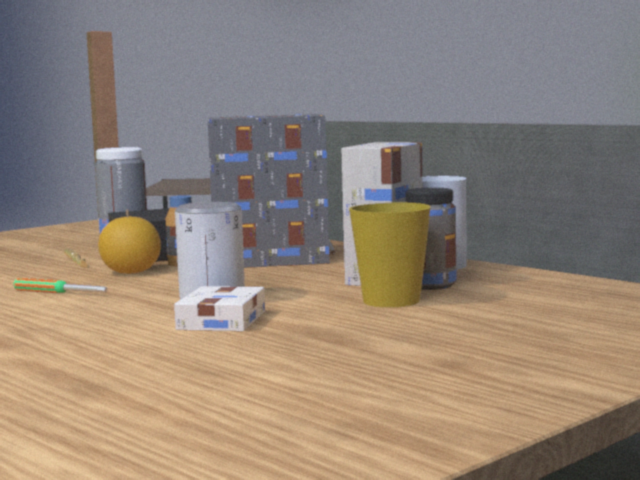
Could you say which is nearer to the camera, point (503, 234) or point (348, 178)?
point (348, 178)

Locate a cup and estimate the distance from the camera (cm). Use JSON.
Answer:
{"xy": [390, 251], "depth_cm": 107.8}

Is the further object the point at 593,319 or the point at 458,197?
the point at 458,197

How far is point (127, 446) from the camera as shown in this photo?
2.288ft

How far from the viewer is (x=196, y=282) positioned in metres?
1.115

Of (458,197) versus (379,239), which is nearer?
(379,239)

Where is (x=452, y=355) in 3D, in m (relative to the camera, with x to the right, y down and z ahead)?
(0.117, 0.102, 0.901)

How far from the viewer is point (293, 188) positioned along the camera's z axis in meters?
1.348

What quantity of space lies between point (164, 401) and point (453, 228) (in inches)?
19.40

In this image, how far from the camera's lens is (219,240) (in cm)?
110.9

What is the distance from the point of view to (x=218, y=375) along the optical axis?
86.1 centimetres

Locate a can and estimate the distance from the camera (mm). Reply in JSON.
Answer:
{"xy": [209, 246], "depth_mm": 1107}

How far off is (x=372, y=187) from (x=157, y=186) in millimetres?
1468

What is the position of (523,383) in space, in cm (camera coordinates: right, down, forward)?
(16.3, 11.5, 81.3)

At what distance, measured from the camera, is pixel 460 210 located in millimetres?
1295

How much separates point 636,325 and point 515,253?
690mm

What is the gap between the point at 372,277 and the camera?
3.588 ft

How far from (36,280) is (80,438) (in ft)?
1.811

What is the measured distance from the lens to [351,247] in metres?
1.212
